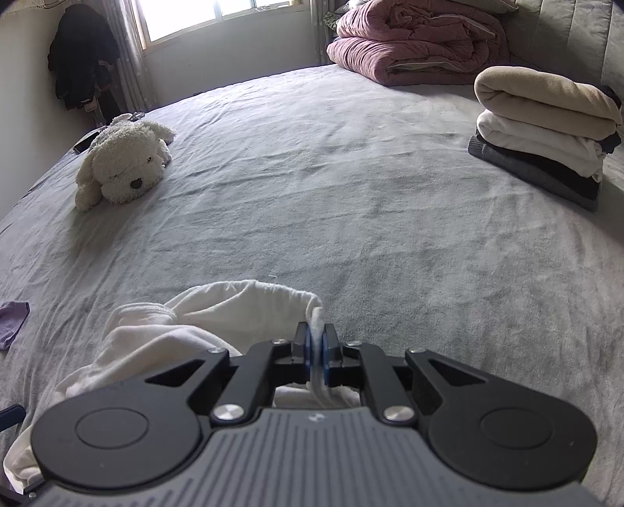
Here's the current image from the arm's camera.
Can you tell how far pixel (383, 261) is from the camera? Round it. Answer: ~0.22 m
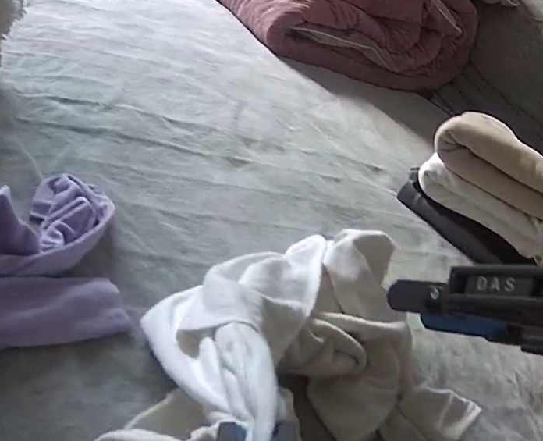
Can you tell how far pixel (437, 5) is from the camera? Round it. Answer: ~1.19 m
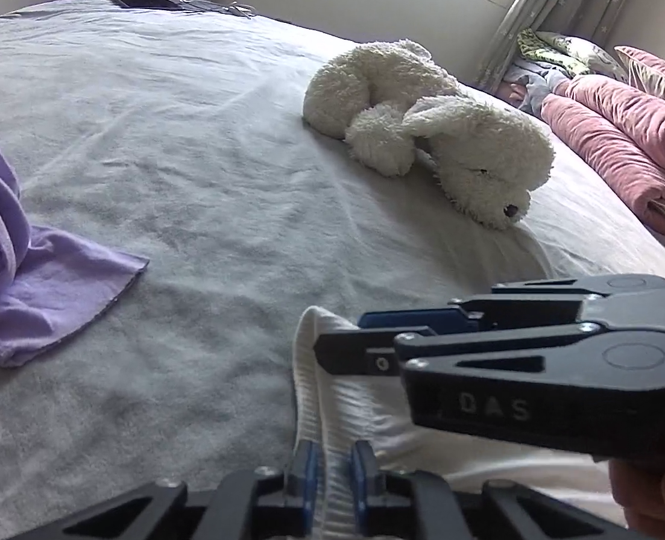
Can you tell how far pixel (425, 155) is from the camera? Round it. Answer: ~0.51 m
